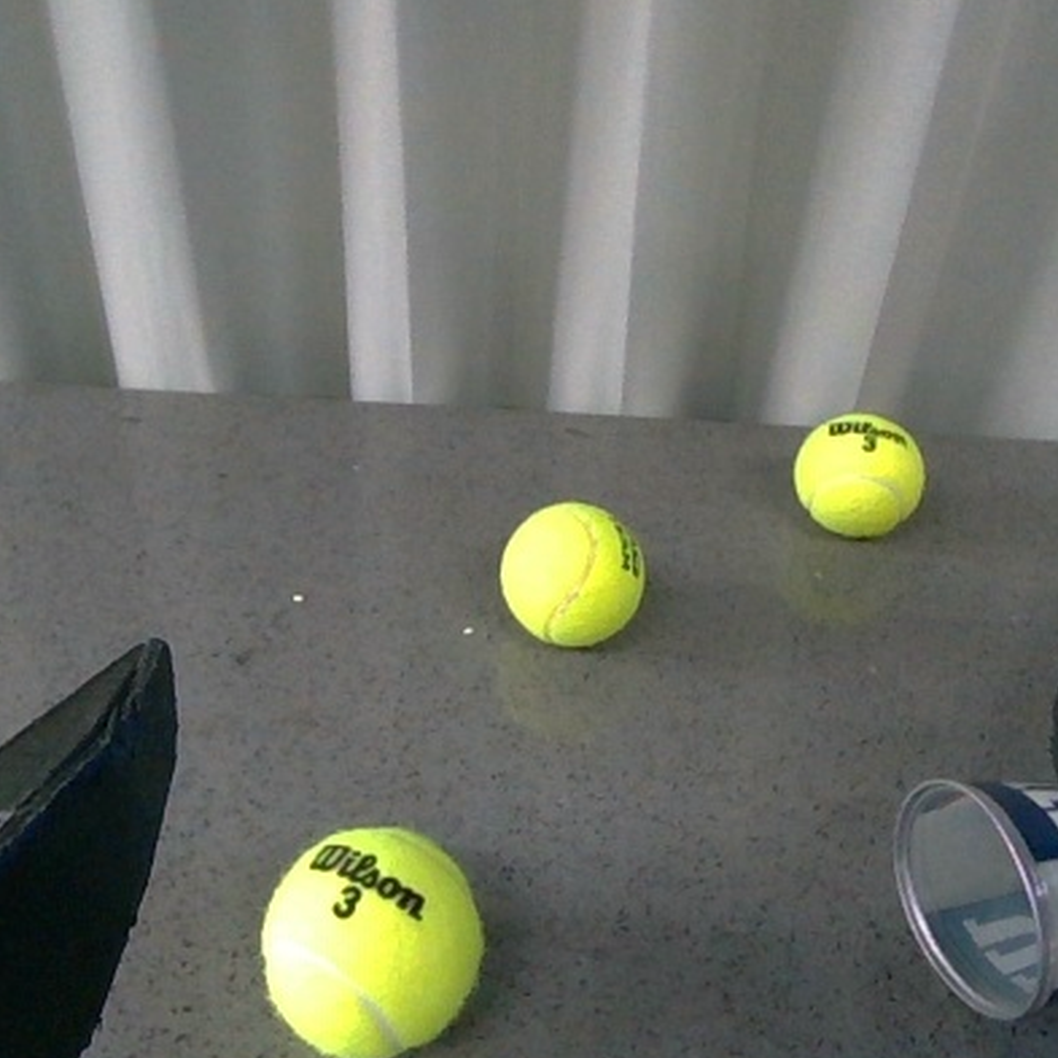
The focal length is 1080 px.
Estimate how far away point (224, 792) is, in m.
0.423
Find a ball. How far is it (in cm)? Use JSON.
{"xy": [375, 932], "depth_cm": 30.9}
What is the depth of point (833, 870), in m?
0.406
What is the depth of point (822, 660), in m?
0.513
